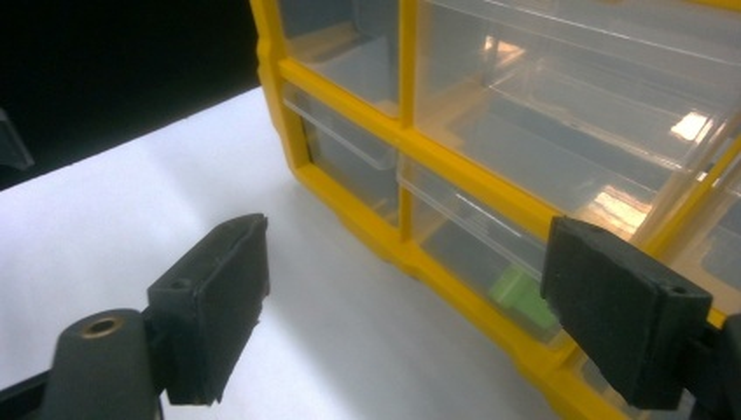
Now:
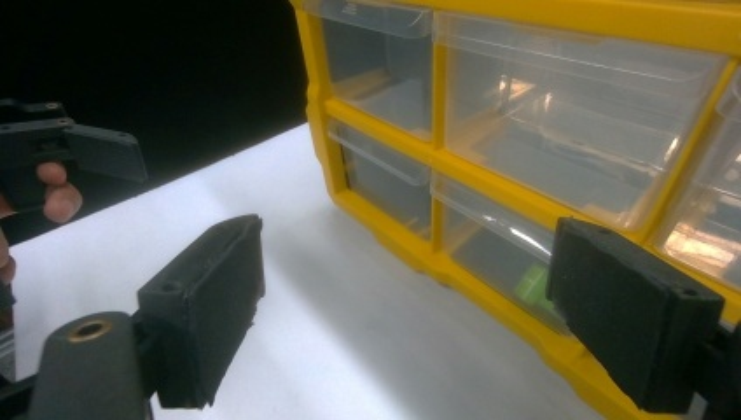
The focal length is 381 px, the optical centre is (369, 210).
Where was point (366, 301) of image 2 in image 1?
[325, 294]
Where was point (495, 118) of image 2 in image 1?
[474, 94]
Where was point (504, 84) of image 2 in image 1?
[489, 49]
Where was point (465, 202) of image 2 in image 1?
[436, 192]
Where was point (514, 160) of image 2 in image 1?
[496, 148]
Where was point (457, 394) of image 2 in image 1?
[419, 404]
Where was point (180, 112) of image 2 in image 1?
[119, 67]
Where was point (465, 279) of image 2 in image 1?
[435, 273]
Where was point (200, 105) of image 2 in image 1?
[142, 60]
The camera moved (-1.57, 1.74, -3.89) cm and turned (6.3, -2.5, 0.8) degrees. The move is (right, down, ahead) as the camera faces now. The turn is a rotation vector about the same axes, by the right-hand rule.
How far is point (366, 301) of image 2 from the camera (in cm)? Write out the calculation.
In image 1: (325, 294)
Lens distortion: small
Without the rotation = (325, 294) rotated by (-6.3, 2.5, -0.8) degrees = (342, 339)
Parallax in y = 339 − 301 = 38 px
Pixels from centre = 339 − 210 = 129 px
Depth = (focal length × move down − pixels from centre × move ahead) / parallax = (381 × 1.74 − 129 × (-3.89)) / 38 = (662.94 − (-501.81)) / 38 = 1164.75 / 38 = 30.7 cm
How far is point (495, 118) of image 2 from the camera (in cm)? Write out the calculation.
In image 1: (474, 94)
Lens distortion: small
Without the rotation = (474, 94) rotated by (-6.3, 2.5, -0.8) degrees = (488, 136)
Parallax in y = 136 − 118 = 18 px
Pixels from centre = 136 − 210 = -74 px
Depth = (focal length × move down − pixels from centre × move ahead) / parallax = (381 × 1.74 − (-74) × (-3.89)) / 18 = (662.94 − 287.86) / 18 = 375.08 / 18 = 20.8 cm
